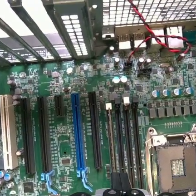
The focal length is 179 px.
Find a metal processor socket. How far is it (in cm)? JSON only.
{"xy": [179, 165], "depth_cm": 21.8}
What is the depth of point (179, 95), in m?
0.222
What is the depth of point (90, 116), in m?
0.212
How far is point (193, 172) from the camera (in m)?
0.216
